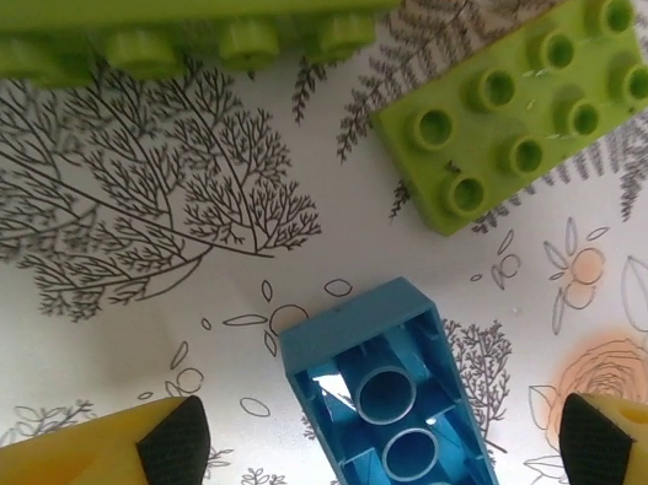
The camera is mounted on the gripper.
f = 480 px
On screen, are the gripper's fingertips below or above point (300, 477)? above
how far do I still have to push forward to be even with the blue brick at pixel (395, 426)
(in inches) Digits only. 0.2
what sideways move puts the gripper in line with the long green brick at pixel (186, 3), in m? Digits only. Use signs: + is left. 0.027
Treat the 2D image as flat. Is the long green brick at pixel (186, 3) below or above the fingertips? above
